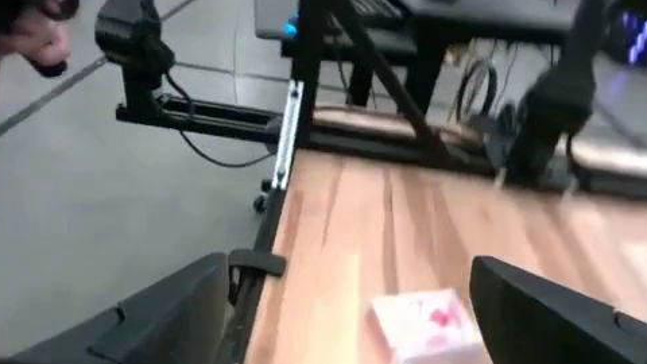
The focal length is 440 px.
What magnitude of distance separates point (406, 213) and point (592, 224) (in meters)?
0.274

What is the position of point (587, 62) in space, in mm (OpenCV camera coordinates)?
(349, -158, 593)

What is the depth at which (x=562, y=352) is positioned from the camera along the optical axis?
0.074 metres

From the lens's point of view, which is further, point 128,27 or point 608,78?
point 608,78

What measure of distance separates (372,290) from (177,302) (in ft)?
1.335

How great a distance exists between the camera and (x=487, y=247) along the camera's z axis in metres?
0.549

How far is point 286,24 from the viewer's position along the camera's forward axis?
100.3 centimetres

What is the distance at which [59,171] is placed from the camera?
192.3cm

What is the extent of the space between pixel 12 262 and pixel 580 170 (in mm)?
1700

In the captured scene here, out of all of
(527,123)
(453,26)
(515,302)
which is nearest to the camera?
(515,302)

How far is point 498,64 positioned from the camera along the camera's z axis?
166.9cm

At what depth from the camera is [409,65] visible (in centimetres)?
102.4

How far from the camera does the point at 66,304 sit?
4.523 ft

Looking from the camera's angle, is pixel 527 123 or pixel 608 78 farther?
pixel 608 78

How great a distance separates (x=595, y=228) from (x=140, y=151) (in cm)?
201.3

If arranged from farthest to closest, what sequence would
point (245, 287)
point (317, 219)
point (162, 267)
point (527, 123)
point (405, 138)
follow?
1. point (162, 267)
2. point (405, 138)
3. point (527, 123)
4. point (317, 219)
5. point (245, 287)

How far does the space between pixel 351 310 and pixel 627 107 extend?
4.109 m

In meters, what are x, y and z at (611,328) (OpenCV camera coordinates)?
(0.045, 0.023, 0.069)

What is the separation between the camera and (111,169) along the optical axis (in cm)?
199.2

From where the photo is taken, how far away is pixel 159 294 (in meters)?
0.079

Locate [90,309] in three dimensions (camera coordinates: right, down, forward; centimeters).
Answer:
(-75.1, 41.1, 137.3)

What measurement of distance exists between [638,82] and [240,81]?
375.9 cm

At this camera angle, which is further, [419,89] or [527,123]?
[419,89]
